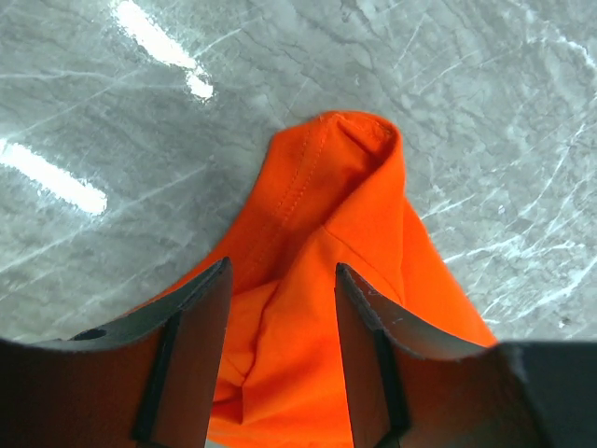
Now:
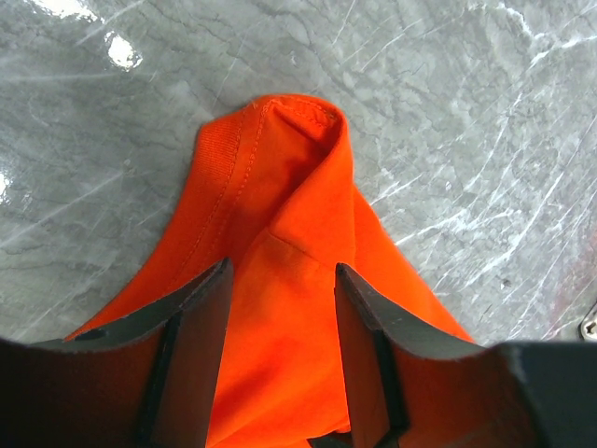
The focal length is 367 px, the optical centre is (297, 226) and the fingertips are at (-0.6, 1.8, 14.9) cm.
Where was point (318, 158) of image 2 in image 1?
[373, 168]
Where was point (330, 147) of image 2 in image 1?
[384, 159]
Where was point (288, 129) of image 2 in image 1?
[348, 141]
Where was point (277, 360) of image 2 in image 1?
[320, 356]
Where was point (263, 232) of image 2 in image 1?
[319, 229]
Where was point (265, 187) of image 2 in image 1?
[324, 190]
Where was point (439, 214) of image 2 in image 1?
[491, 237]
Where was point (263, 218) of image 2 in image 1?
[320, 217]
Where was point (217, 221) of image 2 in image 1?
[280, 217]
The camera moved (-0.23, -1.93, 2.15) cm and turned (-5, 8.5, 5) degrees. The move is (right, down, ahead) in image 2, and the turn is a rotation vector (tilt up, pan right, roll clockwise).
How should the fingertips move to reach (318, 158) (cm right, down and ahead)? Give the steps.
Same point in image 1: (373, 168)
Lens distortion: small
With the camera's turn undone = (373, 168) rotated by (5, -8.5, -5) degrees = (312, 132)
Disparity in y = 132 - 158 = -26 px
Pixels from centre = 132 - 226 = -94 px
Depth = (focal length · move down - pixels from centre · move ahead) / disparity = (367 · (-1.93) - (-94) · 2.15) / (-26) = (-708.31 - (-202.1)) / (-26) = -506.21 / (-26) = 19.5 cm
Right of the camera = (x - centre x) · depth / focal length = (318 - 297) · 19.5 / 367 = 1.1 cm
Down from the camera = (y - centre y) · depth / focal length = (158 - 226) · 19.5 / 367 = -3.6 cm
From the fingertips = (right, down, depth) - fingertips = (1.1, -3.6, 19.5) - (-0.6, 1.8, 14.9) = (1.7, -5.4, 4.6) cm
Would the fingertips close on that exact spot? no
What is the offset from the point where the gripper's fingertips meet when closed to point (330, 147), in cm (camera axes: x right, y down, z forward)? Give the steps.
Same point in image 1: (384, 159)
Lens distortion: small
With the camera's turn undone = (384, 159) rotated by (5, -8.5, -5) degrees = (322, 122)
Disparity in y = 122 - 147 = -25 px
Pixels from centre = 122 - 226 = -104 px
Depth = (focal length · move down - pixels from centre · move ahead) / disparity = (367 · (-1.93) - (-104) · 2.15) / (-25) = (-708.31 - (-223.6)) / (-25) = -484.71 / (-25) = 19.4 cm
Right of the camera = (x - centre x) · depth / focal length = (330 - 297) · 19.4 / 367 = 1.7 cm
Down from the camera = (y - centre y) · depth / focal length = (147 - 226) · 19.4 / 367 = -4.2 cm
From the fingertips = (right, down, depth) - fingertips = (1.7, -4.2, 19.4) - (-0.6, 1.8, 14.9) = (2.3, -6.0, 4.5) cm
Would the fingertips close on that exact spot? no
